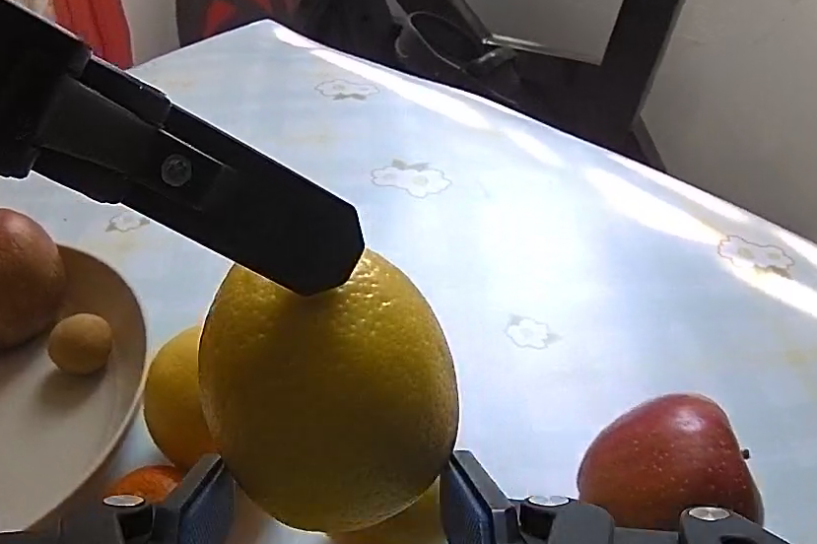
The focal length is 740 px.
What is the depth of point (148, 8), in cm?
125.8
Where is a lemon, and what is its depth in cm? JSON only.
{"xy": [329, 398], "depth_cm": 12.7}
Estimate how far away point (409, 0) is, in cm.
92.4
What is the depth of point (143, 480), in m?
0.23
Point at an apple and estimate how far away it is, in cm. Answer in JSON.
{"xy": [668, 456], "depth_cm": 19.9}
